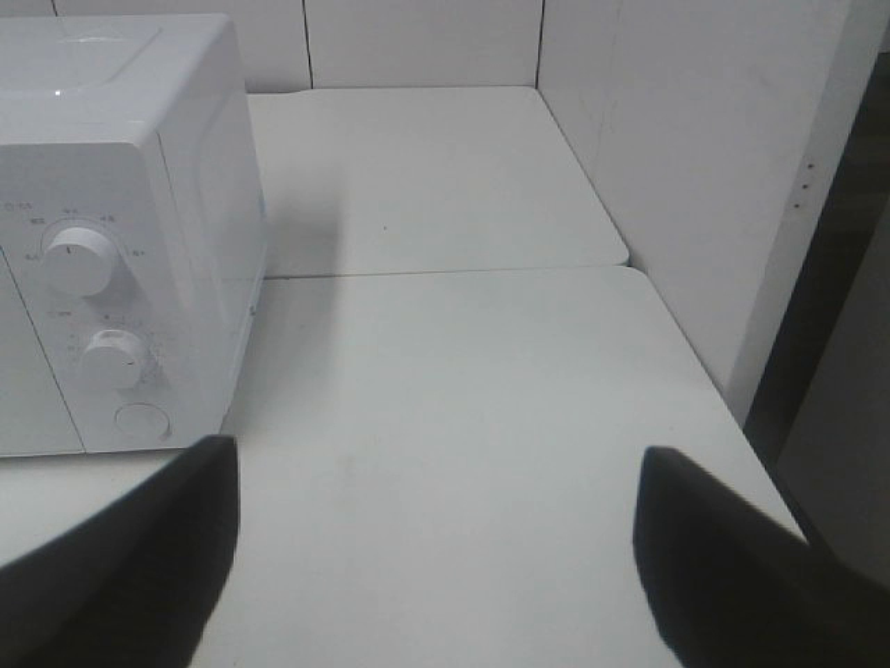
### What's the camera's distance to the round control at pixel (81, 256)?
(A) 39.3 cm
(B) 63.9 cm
(A)

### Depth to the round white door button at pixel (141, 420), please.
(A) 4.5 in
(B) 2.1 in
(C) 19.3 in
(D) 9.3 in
(C)

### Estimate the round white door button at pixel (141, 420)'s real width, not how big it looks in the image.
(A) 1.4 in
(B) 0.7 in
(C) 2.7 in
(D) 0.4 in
(A)

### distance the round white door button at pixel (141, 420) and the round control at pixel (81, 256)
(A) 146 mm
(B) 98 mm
(A)

